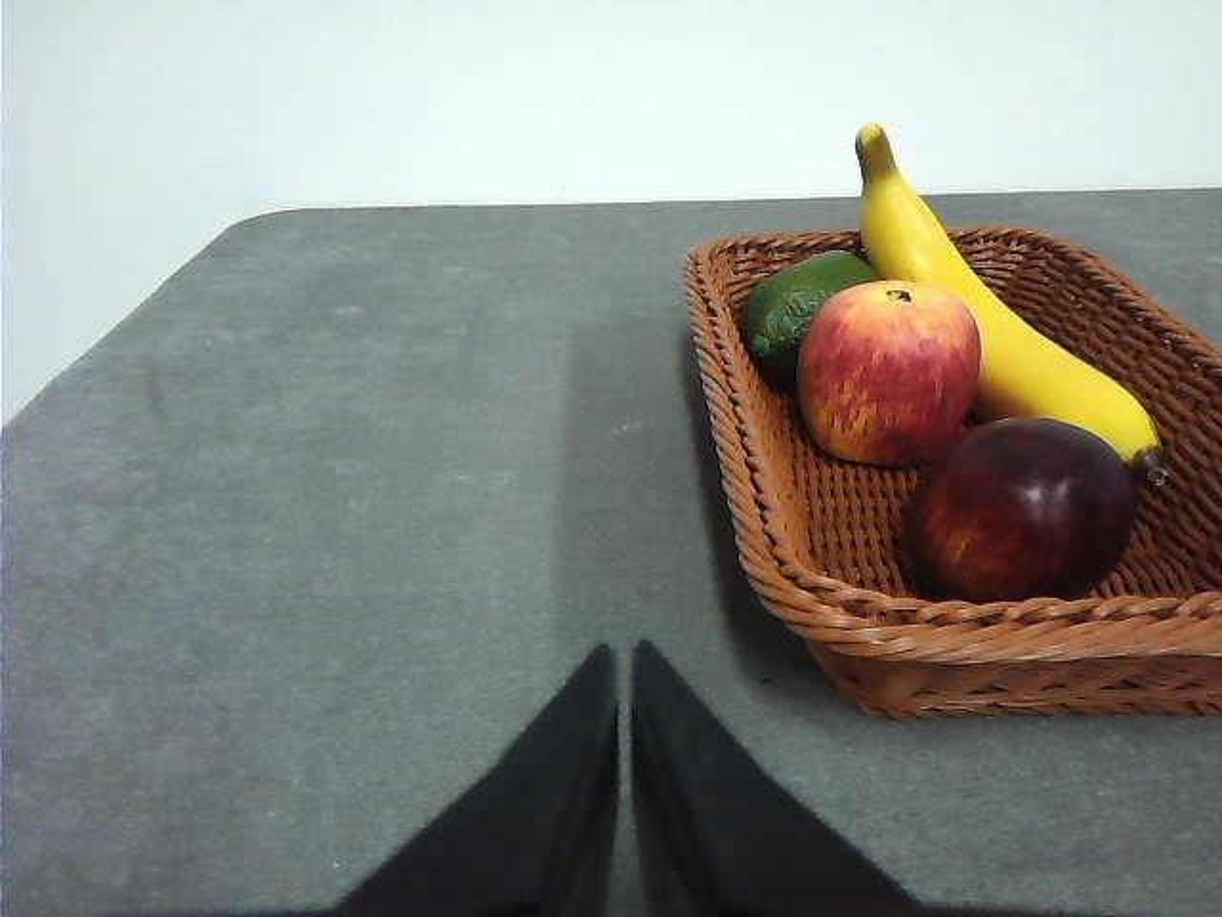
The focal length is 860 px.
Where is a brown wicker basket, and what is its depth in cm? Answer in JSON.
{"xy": [1135, 644], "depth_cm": 20.5}
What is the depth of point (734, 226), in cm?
64.9
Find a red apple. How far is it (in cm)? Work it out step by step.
Position in the image: (888, 358)
Opposite edges: (876, 464), (899, 282)
Span in pixels = √((899 − 876)² + (464 − 282)²) = 183 px
Physical span ≈ 7.1 cm
Distance from the camera = focal length × physical span / span in pixels = 860 × 7.1 / 183 = 33.4 cm
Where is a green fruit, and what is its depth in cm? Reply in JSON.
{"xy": [783, 304], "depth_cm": 38.5}
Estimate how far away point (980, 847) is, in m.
0.225
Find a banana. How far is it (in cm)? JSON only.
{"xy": [1033, 377], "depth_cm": 34.2}
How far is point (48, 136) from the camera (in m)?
0.651
